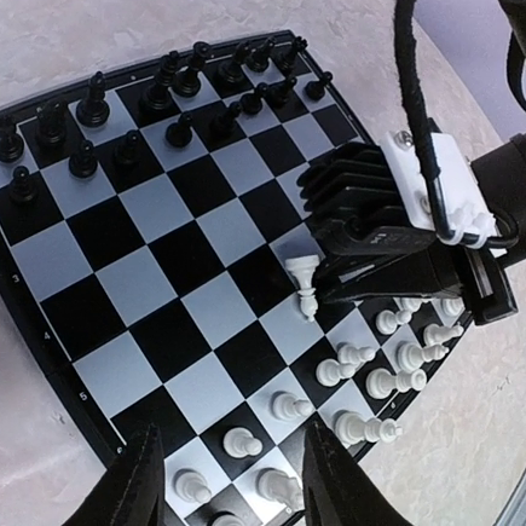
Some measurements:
The axial distance from the jaws to the board located at [144, 283] is 119 mm.
The along-axis distance from the fingertips to the white pawn located at [241, 444] works out to 64 mm.
Relative to the gripper, the board located at [144, 283] is on the left.
The arm's lateral step to align the jaws with the white pawn located at [241, 444] is 6 mm right.
